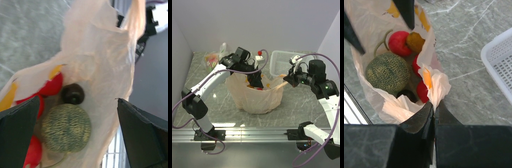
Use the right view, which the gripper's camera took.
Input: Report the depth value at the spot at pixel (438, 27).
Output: About 50.6 cm.
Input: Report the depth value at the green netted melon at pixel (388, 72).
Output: About 36.7 cm.
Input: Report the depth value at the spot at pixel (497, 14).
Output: About 49.2 cm.
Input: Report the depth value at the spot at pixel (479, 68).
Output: About 45.7 cm.
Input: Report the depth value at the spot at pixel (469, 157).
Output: About 2.9 cm.
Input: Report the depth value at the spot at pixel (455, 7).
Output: About 51.6 cm.
